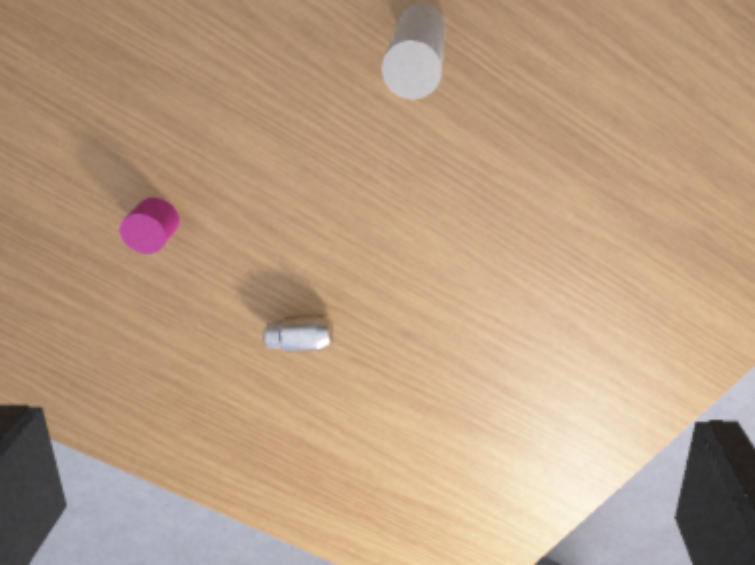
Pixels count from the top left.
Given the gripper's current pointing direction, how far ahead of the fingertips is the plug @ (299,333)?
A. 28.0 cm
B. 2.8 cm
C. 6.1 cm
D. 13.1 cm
A. 28.0 cm
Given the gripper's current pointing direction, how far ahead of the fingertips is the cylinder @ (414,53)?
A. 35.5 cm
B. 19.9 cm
B. 19.9 cm
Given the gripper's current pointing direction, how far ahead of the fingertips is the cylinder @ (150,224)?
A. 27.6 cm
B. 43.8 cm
A. 27.6 cm
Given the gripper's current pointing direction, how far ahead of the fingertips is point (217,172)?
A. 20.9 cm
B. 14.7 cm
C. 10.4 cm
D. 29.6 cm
D. 29.6 cm
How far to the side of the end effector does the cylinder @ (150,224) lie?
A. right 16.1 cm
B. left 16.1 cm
B. left 16.1 cm
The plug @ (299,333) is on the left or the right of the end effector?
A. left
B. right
A. left
